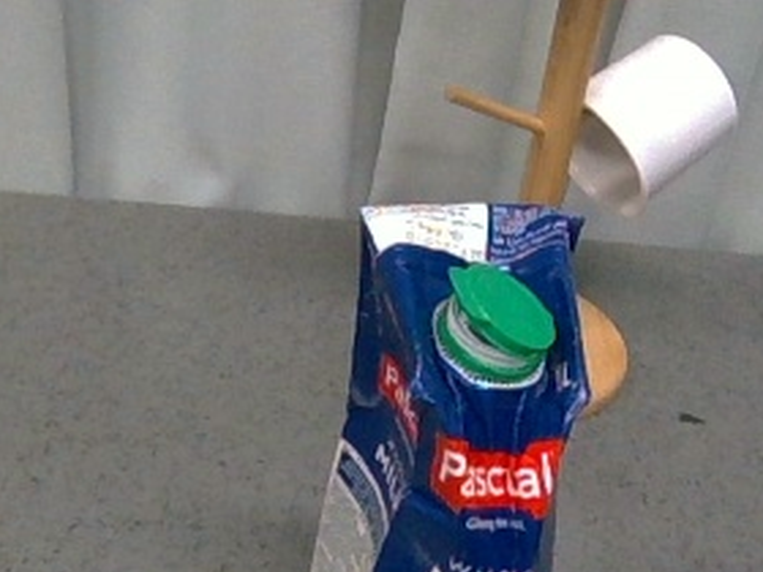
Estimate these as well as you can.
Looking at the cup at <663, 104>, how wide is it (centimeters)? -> 8.7 cm or so.
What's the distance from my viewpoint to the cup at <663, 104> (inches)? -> 20.6 in, roughly.
